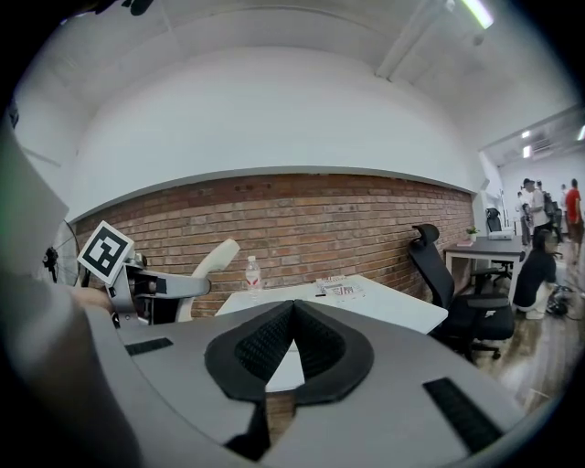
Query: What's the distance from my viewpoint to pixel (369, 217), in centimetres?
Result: roughly 89.9 centimetres
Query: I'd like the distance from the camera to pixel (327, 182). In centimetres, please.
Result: roughly 87.0 centimetres
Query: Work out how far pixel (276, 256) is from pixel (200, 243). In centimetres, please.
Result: roughly 47.5 centimetres
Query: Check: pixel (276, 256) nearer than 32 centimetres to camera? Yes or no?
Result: no
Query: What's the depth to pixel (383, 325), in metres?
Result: roughly 0.064 metres
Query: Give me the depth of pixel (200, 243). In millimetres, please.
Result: roughly 748 millimetres
